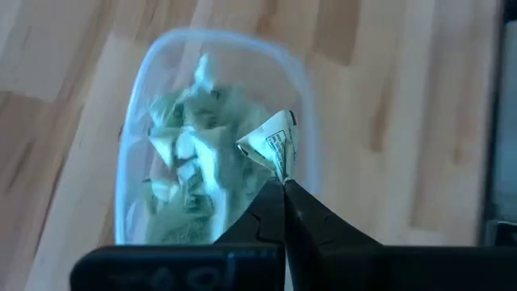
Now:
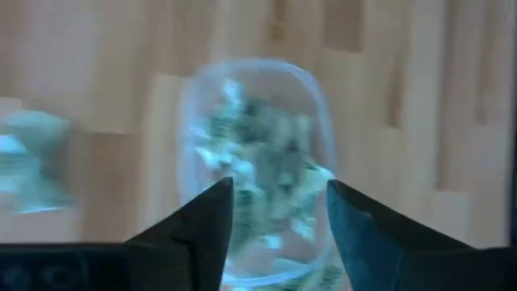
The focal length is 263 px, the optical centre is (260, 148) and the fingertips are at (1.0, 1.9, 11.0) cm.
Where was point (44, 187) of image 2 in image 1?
out of view
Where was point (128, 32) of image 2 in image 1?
out of view
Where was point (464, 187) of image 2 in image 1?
[437, 228]
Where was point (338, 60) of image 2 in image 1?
[327, 67]
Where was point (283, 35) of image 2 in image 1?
[272, 30]
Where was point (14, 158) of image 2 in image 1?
out of view
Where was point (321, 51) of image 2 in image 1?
[310, 52]
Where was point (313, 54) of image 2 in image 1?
[302, 54]
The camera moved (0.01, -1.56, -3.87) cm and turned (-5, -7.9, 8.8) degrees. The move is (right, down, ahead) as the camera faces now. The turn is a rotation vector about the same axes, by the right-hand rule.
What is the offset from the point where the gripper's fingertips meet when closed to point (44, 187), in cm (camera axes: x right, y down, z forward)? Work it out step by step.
Match in image 1: out of view, so can't triangulate
Depth ≈ 18.0 cm
Right of the camera ≈ -15.1 cm
Down from the camera ≈ 2.7 cm
From the fingertips = (right, down, depth) - fingertips = (-15.1, 2.7, 18.0) - (1.0, 1.9, 11.0) = (-16.1, 0.8, 7.0) cm
Between the fingers? no
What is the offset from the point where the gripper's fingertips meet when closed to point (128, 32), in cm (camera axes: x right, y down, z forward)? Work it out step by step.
Match in image 1: out of view, so can't triangulate
Depth ≈ 19.6 cm
Right of the camera ≈ -10.0 cm
Down from the camera ≈ -8.7 cm
From the fingertips = (right, down, depth) - fingertips = (-10.0, -8.7, 19.6) - (1.0, 1.9, 11.0) = (-11.0, -10.6, 8.6) cm
Between the fingers? no
